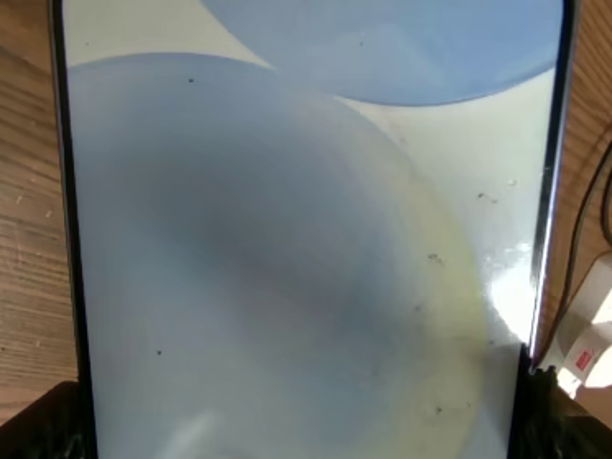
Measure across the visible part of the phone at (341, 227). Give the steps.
True size ~ 7.1 cm
Opposite edges: (68, 227), (548, 227)
Apparent size = 548 - 68 = 480 px
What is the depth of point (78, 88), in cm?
7.1
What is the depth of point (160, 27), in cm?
6.9
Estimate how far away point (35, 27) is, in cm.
18.0
